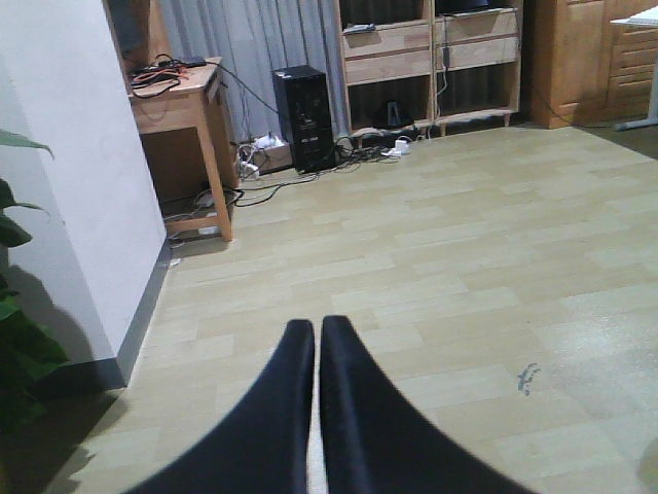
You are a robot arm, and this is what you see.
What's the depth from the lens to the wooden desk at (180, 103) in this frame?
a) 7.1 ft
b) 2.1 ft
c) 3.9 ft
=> a
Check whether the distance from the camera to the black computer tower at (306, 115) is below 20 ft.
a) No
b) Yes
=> b
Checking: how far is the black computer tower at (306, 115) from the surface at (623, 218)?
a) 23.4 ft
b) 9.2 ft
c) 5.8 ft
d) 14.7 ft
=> c
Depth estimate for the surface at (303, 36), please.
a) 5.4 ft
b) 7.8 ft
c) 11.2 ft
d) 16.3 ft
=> c
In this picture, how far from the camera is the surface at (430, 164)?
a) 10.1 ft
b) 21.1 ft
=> a
